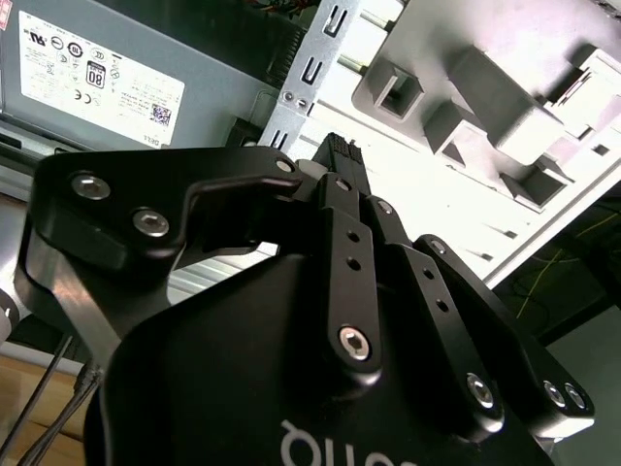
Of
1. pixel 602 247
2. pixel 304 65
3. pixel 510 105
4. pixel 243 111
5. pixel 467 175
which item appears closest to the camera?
pixel 304 65

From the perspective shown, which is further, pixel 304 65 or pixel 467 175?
pixel 467 175

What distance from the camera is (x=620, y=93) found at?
1.047 feet

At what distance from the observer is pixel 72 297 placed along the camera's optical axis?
75 millimetres

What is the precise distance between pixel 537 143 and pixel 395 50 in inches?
6.11

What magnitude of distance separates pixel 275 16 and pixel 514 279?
161.5 cm

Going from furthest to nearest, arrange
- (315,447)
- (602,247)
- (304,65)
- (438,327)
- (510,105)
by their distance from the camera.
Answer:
(602,247)
(510,105)
(304,65)
(438,327)
(315,447)

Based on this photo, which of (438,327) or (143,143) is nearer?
(438,327)

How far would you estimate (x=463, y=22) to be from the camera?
302 millimetres

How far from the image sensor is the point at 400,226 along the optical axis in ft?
0.430

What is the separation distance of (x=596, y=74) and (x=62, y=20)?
373 mm

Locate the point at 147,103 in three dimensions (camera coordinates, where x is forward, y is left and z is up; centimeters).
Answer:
(19.8, 8.3, 6.6)

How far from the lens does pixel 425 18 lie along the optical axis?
301 millimetres

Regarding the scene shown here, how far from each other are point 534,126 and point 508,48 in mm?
145

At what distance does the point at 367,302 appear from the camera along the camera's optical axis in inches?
3.18

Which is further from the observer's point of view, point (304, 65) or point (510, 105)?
point (510, 105)

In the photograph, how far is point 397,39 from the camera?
1.024ft

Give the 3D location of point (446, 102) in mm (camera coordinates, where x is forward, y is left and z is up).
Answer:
(342, -123, 115)

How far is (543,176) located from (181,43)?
1.133 feet

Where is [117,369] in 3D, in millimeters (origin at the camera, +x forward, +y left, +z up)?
(58, 29, -21)

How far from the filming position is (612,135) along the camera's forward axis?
359 mm

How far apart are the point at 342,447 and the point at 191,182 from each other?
6.4 centimetres

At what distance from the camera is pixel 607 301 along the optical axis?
1.609m
